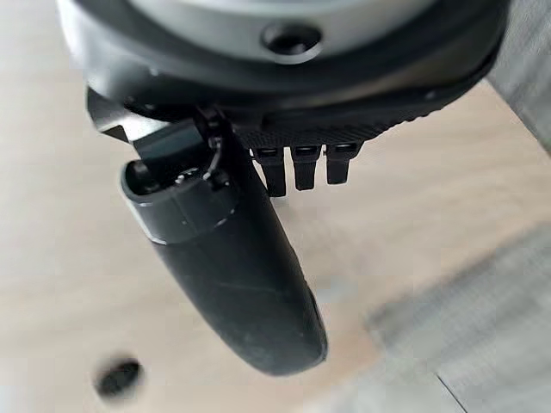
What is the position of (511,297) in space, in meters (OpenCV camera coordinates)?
(0.545, 0.191, 0.594)

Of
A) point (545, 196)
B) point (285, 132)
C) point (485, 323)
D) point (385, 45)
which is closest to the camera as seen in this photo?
point (385, 45)

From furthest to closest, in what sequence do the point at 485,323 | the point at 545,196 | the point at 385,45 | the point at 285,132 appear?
the point at 485,323 > the point at 545,196 > the point at 285,132 > the point at 385,45

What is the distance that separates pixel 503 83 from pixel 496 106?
0.150ft

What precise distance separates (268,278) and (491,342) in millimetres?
858

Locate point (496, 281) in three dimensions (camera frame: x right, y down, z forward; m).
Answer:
(0.524, 0.160, 0.614)

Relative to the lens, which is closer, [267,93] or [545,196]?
[267,93]

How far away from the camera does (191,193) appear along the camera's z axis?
0.053 metres

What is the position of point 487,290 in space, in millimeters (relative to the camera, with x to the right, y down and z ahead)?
(520, 186, 634)

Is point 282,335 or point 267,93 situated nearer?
point 267,93

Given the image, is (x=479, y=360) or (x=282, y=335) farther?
(x=479, y=360)

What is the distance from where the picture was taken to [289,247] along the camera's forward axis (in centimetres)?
7.4

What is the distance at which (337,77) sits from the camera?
1.90 inches

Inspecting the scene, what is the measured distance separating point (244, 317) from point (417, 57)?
0.069 m

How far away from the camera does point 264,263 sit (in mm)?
65

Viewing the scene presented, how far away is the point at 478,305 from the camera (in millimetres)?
658

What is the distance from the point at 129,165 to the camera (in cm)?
6.0

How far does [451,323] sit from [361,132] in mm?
871

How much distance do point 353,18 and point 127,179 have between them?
2.11 inches

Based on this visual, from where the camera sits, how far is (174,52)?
0.143ft

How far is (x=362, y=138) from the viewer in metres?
0.077

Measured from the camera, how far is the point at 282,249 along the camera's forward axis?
0.227ft

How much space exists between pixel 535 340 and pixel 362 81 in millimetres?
828
